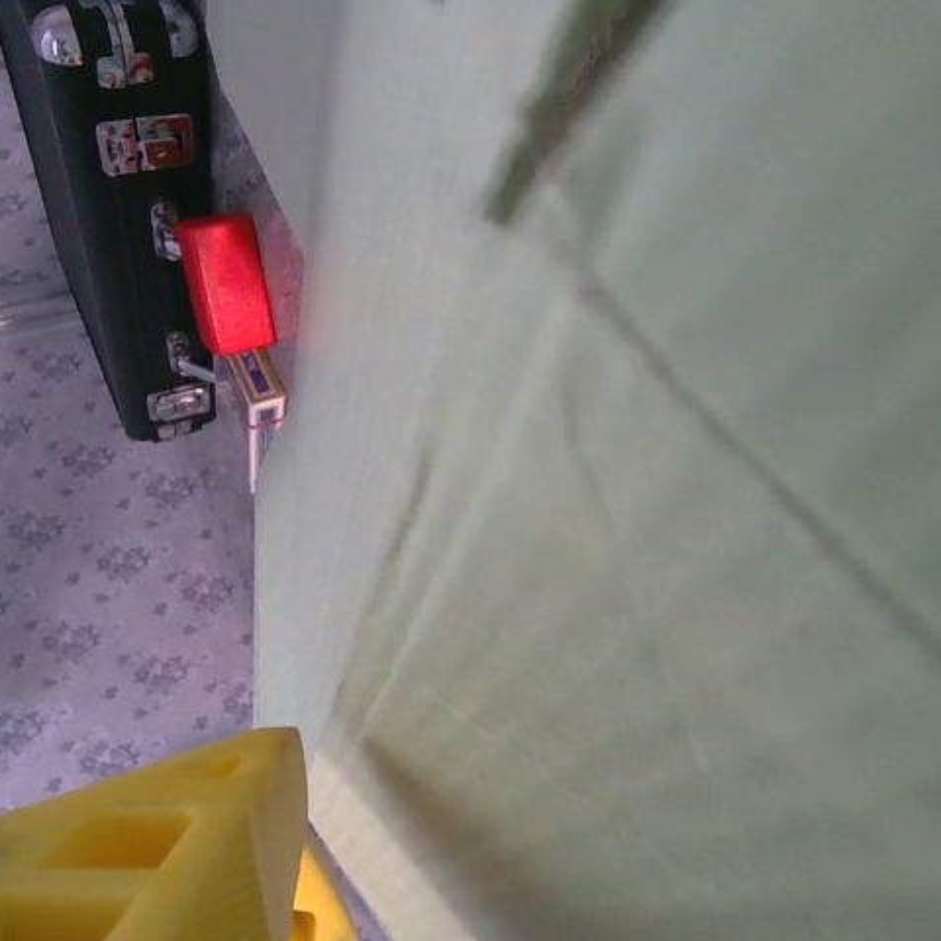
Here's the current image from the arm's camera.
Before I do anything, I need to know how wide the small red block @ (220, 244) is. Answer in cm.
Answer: 3.4 centimetres
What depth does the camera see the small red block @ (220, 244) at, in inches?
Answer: 13.5 inches
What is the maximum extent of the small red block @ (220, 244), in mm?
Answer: 61 millimetres
